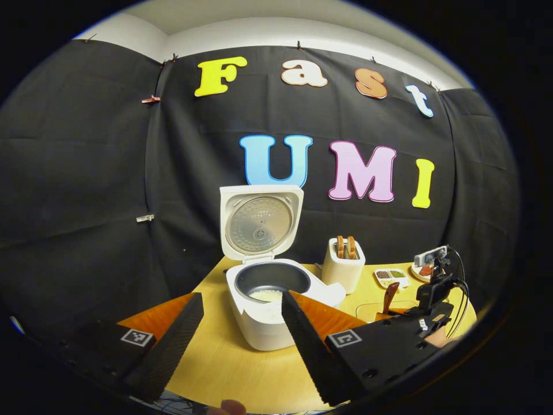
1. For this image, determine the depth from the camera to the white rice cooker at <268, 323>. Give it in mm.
around 276 mm
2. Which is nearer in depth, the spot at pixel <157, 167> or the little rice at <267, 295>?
the little rice at <267, 295>
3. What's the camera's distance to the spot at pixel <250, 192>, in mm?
around 449 mm
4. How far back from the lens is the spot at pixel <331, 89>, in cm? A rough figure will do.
around 75 cm
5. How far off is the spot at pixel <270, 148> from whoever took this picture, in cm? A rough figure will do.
around 81 cm
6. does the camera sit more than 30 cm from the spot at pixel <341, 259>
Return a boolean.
true
